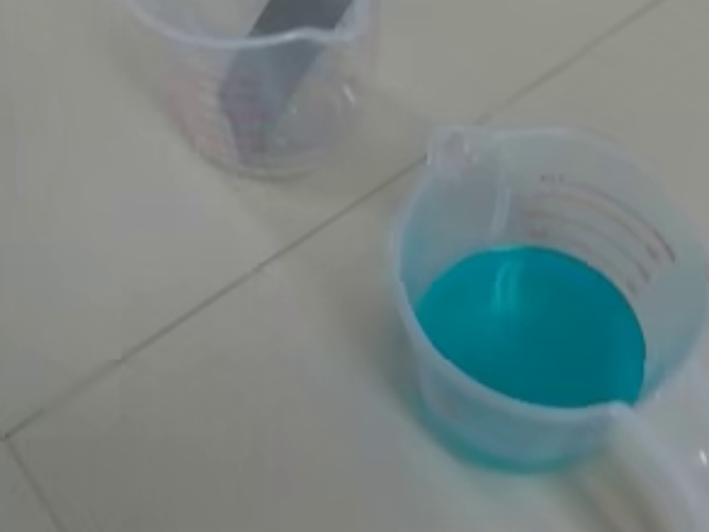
From the look of it, the point at (253, 93) is 334 millimetres from the camera.
From the look of it, the point at (518, 27) is 422 millimetres from the camera.
From the look of it, the point at (331, 479) is 324 millimetres from the camera.
From the look of it, the point at (168, 358) is 350 millimetres from the camera.
From the look of it, the point at (86, 258) is 372 millimetres from the camera.
From the look of it, the point at (132, 307) is 360 millimetres from the camera.
Between the point at (86, 258) and the point at (207, 423), the distance is 84 millimetres.
The Euclidean distance from the point at (518, 27) to the point at (331, 479) measures 220 millimetres.
